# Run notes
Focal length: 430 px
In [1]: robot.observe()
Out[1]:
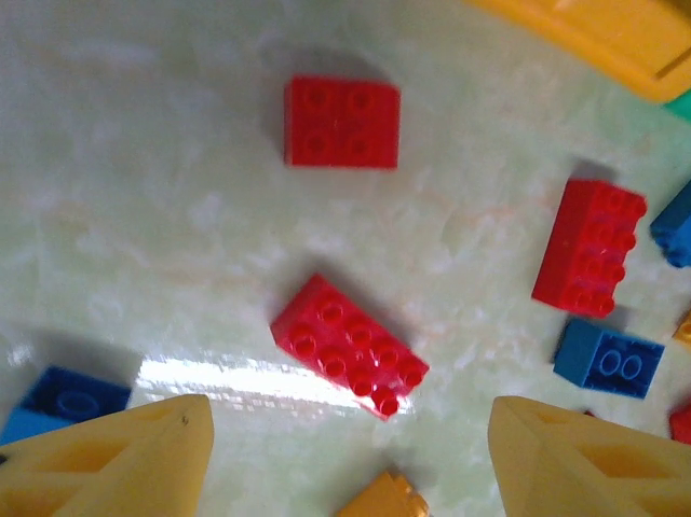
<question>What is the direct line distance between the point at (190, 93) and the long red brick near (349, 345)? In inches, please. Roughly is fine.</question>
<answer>about 4 inches</answer>
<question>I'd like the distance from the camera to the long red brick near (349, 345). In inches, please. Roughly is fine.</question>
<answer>about 7 inches</answer>
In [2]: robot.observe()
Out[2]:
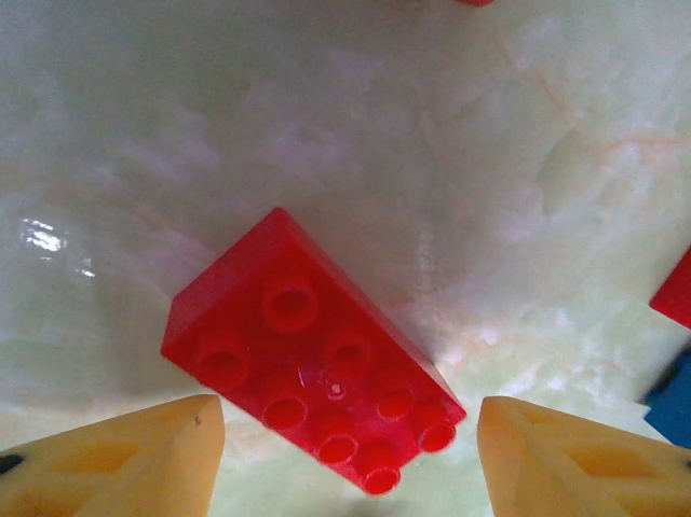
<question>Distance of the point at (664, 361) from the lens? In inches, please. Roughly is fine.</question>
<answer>about 6 inches</answer>
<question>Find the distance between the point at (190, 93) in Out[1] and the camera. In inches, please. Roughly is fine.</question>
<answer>about 6 inches</answer>
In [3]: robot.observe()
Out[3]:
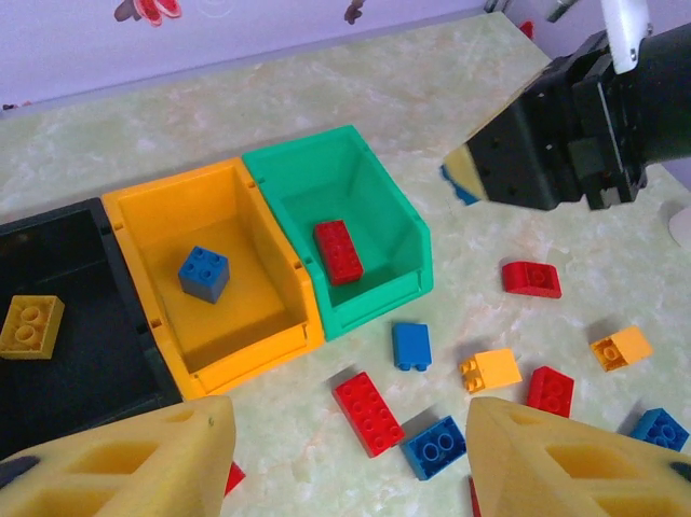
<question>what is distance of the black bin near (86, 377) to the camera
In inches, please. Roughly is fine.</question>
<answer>about 14 inches</answer>
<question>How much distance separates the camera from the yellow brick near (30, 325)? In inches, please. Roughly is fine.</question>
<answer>about 13 inches</answer>
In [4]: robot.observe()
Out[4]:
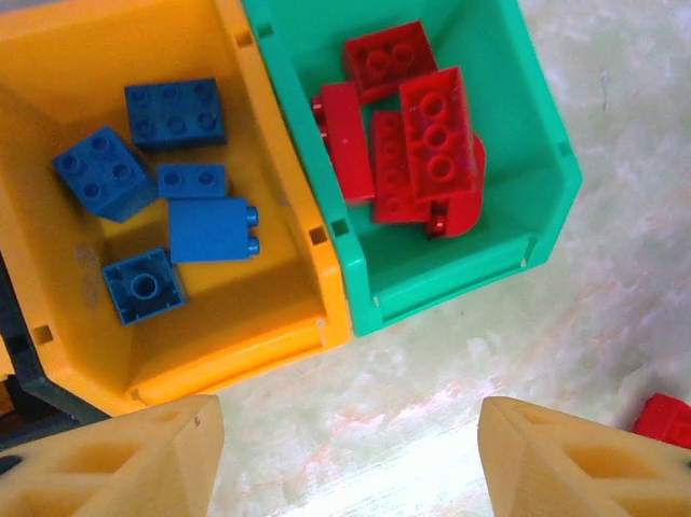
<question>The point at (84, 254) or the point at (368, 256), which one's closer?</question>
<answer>the point at (84, 254)</answer>
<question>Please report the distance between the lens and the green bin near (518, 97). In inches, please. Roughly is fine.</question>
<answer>about 8 inches</answer>
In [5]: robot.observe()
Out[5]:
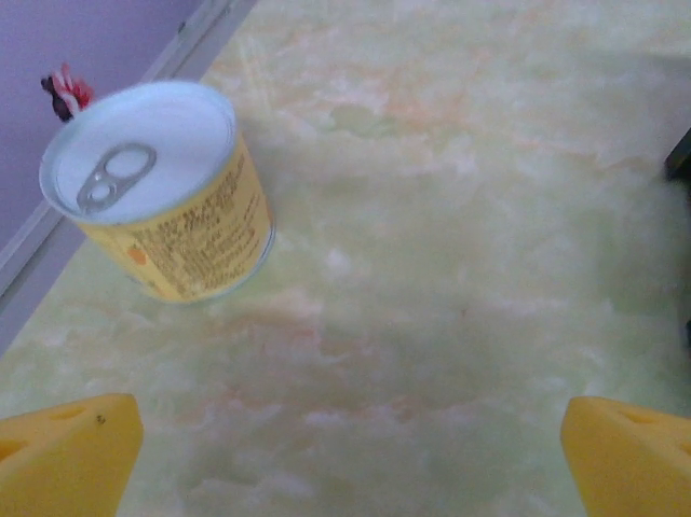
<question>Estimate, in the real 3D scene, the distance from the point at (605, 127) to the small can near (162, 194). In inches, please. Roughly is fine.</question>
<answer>about 9 inches</answer>
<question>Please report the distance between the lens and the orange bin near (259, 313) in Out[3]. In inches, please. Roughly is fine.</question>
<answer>about 16 inches</answer>
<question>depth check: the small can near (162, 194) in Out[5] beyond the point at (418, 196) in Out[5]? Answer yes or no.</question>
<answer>no</answer>
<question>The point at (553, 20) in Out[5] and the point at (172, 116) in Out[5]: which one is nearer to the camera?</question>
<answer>the point at (172, 116) in Out[5]</answer>
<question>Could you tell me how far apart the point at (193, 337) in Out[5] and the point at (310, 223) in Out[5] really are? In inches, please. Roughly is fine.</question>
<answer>about 3 inches</answer>
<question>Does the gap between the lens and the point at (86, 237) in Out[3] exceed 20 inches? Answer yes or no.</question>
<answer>no</answer>
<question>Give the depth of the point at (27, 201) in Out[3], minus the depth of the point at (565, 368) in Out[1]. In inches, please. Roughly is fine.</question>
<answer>7 inches</answer>
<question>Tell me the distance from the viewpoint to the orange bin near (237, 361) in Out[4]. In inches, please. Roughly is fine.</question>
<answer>about 8 inches</answer>
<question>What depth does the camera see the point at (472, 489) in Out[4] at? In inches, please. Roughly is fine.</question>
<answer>about 10 inches</answer>
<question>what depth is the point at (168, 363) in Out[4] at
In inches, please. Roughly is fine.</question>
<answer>about 8 inches</answer>
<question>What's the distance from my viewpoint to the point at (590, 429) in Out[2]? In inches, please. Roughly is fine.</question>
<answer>about 3 inches</answer>
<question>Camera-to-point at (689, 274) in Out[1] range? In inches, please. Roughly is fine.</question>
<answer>about 10 inches</answer>
